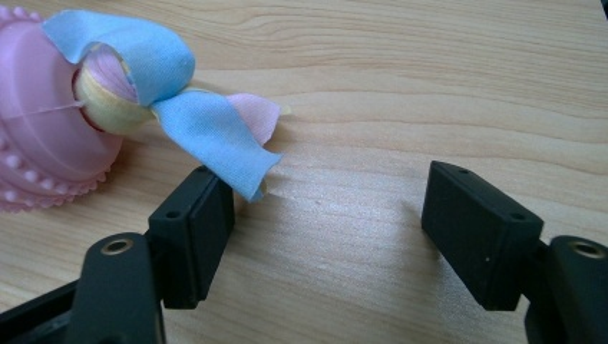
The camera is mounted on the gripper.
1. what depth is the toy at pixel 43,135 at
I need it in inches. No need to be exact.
3 in from the camera.
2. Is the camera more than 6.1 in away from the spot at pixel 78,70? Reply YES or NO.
NO.
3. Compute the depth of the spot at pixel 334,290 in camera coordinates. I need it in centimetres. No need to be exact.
About 9 cm.
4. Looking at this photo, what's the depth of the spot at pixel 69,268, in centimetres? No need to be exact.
I'd estimate 10 cm.
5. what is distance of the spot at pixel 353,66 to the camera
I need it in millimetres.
It's 139 mm away.
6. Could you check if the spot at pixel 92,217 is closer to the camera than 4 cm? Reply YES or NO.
NO.
